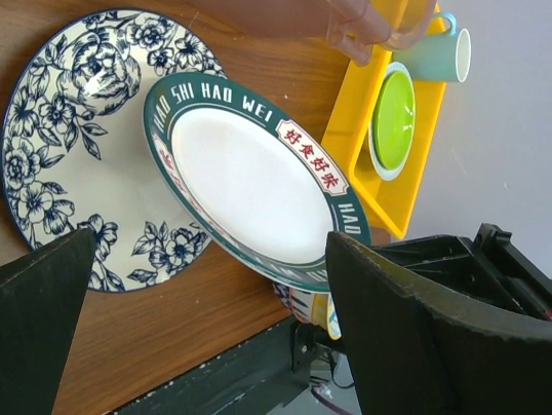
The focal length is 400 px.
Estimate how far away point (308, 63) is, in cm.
50.2
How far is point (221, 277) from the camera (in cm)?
42.5
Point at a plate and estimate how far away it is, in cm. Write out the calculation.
Pixel: (76, 163)
Endpoints: (96, 289), (120, 9)
Size in the image = √((120 - 96)² + (289 - 9)²) = 281 px
Actual size ≈ 20.1 cm
Distance = focal length · actual size / size in the image = 400 · 20.1 / 281 = 28.6 cm
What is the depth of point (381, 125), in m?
0.587
